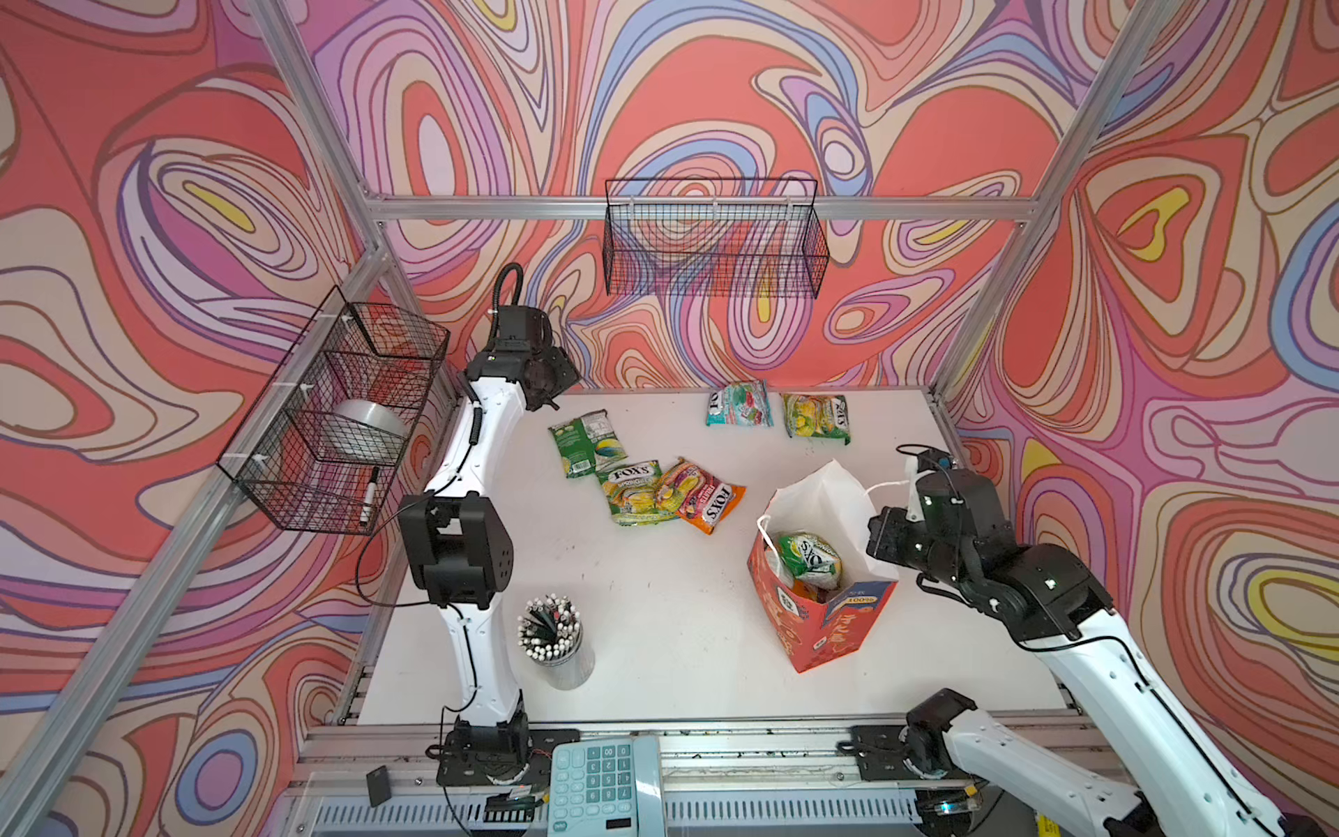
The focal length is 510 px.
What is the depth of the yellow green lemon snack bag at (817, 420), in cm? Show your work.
Edges: (784, 420), (850, 420)
True size ≈ 14.8 cm
Size in the image = 850 - 784 = 66 px
Depth = focal length × true size / size in the image = 510 × 14.8 / 66 = 114.4 cm
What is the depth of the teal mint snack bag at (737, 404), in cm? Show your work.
Edges: (704, 404), (770, 404)
True size ≈ 15.6 cm
Size in the image = 770 - 704 = 66 px
Depth = focal length × true size / size in the image = 510 × 15.6 / 66 = 120.5 cm
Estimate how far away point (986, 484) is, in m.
0.495
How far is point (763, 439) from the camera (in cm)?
114.5
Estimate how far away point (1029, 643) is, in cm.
46.2
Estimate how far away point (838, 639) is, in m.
0.788
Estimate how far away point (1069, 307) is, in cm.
87.3
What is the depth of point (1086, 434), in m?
0.829
